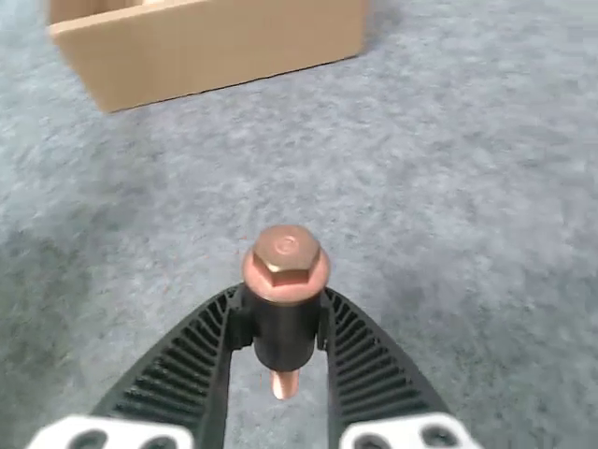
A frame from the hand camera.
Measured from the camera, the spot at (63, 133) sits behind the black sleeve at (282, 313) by seven inches.
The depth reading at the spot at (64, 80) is twelve inches.
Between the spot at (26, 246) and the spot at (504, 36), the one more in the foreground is the spot at (26, 246).
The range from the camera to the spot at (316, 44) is eleven inches.
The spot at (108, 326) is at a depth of nine inches.
